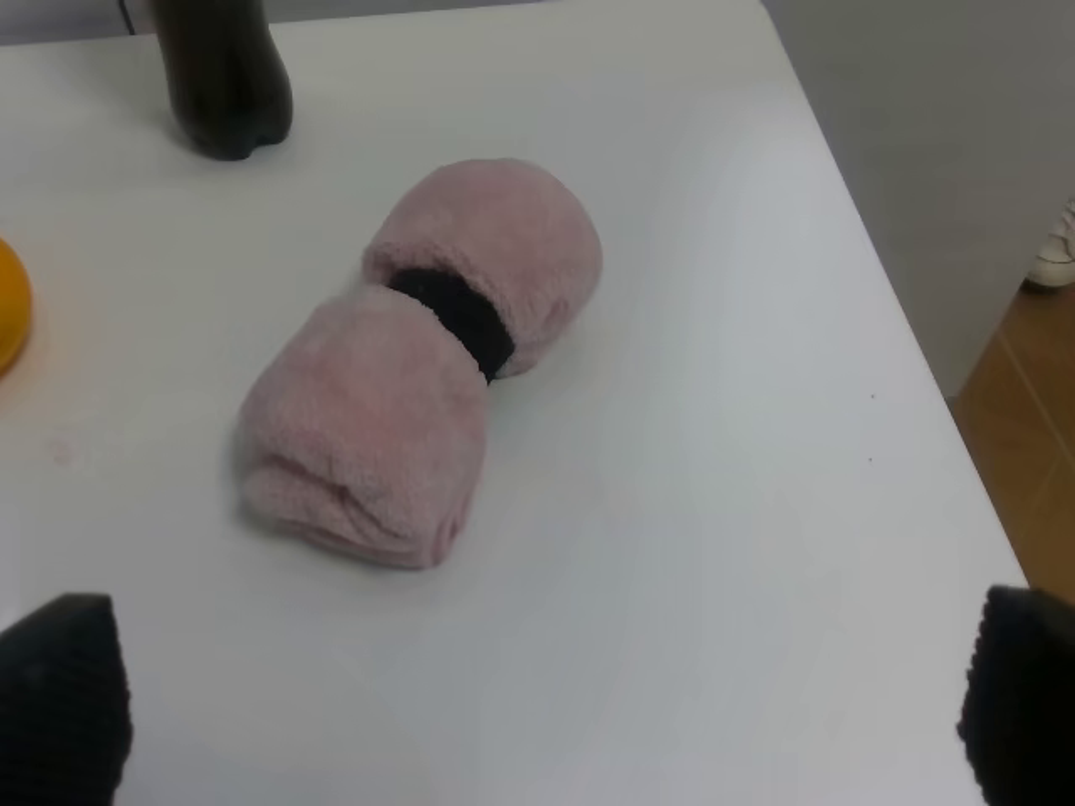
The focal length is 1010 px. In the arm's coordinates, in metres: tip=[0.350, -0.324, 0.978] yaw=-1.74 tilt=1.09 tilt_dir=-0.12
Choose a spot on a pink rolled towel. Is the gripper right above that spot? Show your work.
Pink rolled towel: at (419, 355)
Spot straight below the gripper: below the image
Gap right in the image ≈ -0.060 m
Gap up in the image ≈ 0.199 m
Image right, in the arm's axes = (cos(yaw), sin(yaw)) = (cos(-1.74), sin(-1.74)) = (-0.168, -0.986)
Image up, in the arm's axes = (-sin(yaw), cos(yaw)) = (0.986, -0.168)
Move = gap right × image right + gap up × image up = -0.060 × (-0.168, -0.986) + 0.199 × (0.986, -0.168) = (0.206, 0.026) m
New position = tip + move = (0.350, -0.324) + (0.206, 0.026) = (0.556, -0.298) m
Length of the move = √(0.206² + 0.026²) = 0.208 m
Lined up (within 0.02 m)? 0.208 ≥ 0.02, so no
